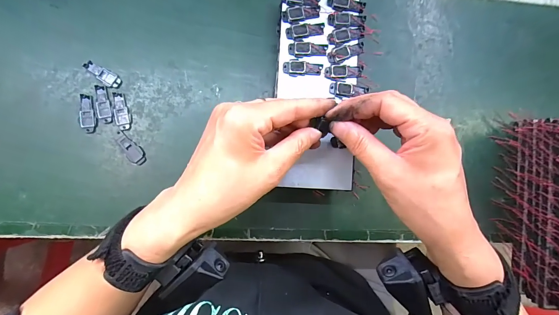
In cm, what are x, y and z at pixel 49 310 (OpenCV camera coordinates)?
(-18.4, 12.2, 23.1)

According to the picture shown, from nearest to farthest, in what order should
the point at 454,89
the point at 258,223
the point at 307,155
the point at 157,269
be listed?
the point at 157,269 < the point at 307,155 < the point at 258,223 < the point at 454,89

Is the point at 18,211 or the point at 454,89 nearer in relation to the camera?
the point at 18,211

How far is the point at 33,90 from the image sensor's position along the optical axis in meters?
0.30

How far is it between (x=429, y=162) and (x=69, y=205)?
1.093 feet

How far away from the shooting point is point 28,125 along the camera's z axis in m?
0.30

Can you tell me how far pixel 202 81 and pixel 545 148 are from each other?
382mm

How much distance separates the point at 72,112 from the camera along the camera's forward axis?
0.30 m

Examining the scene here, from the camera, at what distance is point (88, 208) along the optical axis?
0.29m

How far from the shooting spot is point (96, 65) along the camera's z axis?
30.6cm

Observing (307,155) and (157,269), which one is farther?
(307,155)

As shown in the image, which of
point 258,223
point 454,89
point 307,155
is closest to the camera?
point 307,155

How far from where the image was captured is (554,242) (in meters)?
0.30

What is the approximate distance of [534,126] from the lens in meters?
0.33

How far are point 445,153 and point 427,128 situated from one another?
0.02 m

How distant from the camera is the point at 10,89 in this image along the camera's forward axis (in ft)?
0.98

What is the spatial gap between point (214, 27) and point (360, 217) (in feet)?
0.88

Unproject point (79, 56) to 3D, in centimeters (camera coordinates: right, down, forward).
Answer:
(-21.0, -10.6, 30.4)

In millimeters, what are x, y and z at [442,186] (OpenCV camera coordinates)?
(109, 19, 194)

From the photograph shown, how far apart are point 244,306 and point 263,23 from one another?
28.4cm

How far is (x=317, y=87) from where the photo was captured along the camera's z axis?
0.29 m

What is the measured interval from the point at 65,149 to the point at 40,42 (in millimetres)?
115
